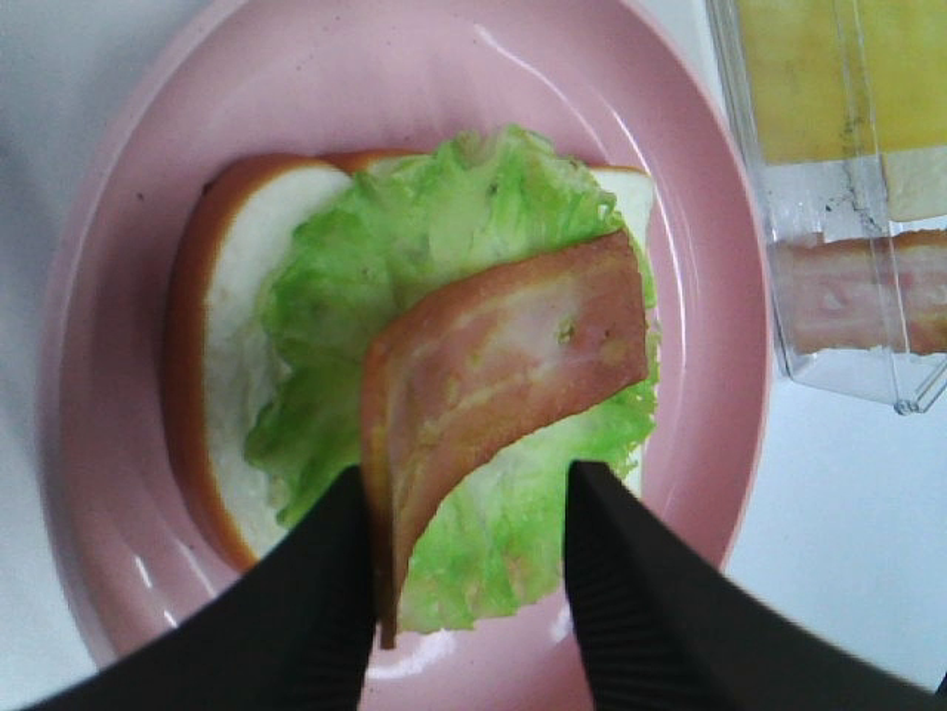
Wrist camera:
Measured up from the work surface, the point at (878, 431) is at 0 cm.
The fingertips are 7 cm off the work surface.
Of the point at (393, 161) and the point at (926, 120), the point at (393, 161) is lower.
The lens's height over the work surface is 16 cm.
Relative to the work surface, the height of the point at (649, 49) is 3 cm.
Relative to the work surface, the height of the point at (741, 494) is 3 cm.
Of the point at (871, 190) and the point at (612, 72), the point at (871, 190) is higher.
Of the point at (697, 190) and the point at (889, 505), the point at (889, 505) is lower.
